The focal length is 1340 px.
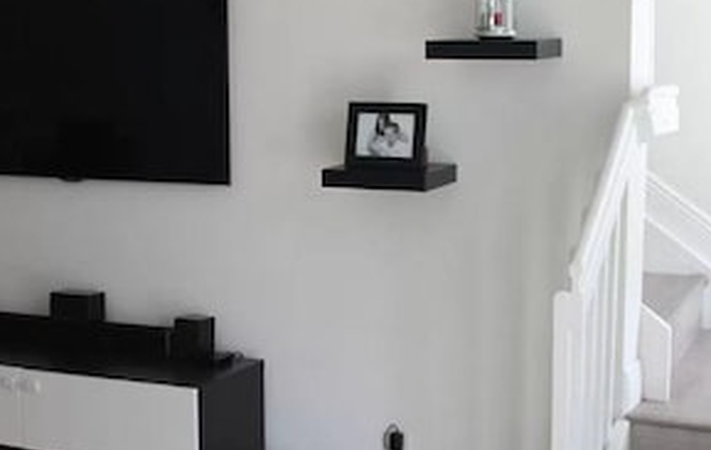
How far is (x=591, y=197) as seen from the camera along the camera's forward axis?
353 centimetres

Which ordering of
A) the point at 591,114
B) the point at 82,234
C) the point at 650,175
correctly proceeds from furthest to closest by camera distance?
1. the point at 650,175
2. the point at 82,234
3. the point at 591,114

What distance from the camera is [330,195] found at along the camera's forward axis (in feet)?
12.8

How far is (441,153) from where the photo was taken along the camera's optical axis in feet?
12.3

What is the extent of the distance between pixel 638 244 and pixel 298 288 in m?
1.00

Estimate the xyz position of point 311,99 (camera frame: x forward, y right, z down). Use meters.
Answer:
(3.89, -0.13, -0.36)

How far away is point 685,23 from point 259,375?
7.13 feet

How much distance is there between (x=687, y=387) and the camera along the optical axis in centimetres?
402

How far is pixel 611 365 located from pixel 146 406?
50.7 inches

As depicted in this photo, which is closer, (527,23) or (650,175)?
(527,23)

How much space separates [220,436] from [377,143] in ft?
3.08

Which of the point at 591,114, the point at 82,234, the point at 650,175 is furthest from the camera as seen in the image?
the point at 650,175

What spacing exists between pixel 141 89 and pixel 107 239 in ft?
1.67

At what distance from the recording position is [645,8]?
3670 millimetres

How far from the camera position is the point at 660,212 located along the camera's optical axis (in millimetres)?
5089

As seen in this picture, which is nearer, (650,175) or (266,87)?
(266,87)

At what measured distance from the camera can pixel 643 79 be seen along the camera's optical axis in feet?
12.0

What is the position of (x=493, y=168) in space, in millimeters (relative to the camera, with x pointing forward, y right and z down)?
(3714, 382, -157)

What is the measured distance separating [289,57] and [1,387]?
4.25 ft

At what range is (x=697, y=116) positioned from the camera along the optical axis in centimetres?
505

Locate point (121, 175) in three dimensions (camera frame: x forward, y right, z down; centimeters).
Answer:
(416, -73, -15)

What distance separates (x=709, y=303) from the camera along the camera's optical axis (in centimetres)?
500

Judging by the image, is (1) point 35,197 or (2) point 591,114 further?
(1) point 35,197
